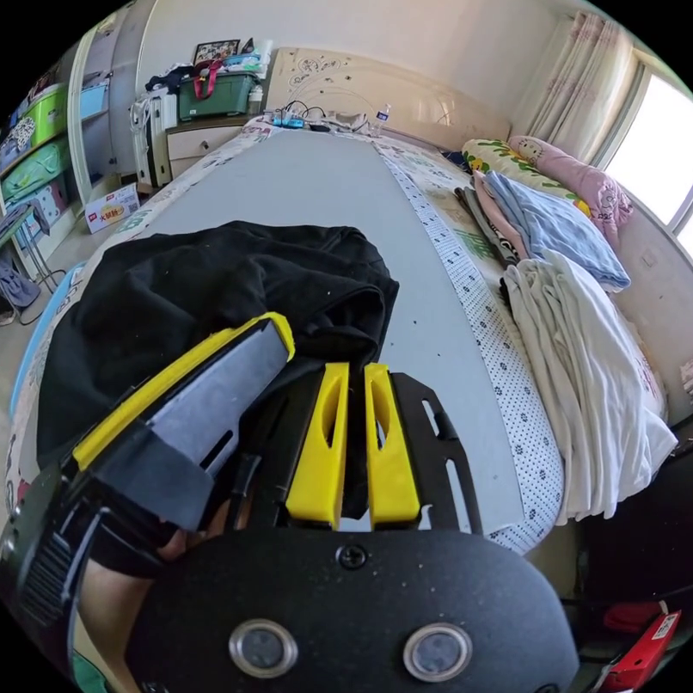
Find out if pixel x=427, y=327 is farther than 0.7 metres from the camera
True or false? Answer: false
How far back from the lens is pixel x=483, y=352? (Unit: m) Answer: 0.351 metres
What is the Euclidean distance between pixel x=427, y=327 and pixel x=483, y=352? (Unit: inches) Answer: 4.2 inches
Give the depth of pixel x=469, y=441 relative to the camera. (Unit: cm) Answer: 24.8 centimetres
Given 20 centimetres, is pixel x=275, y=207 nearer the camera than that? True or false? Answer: false
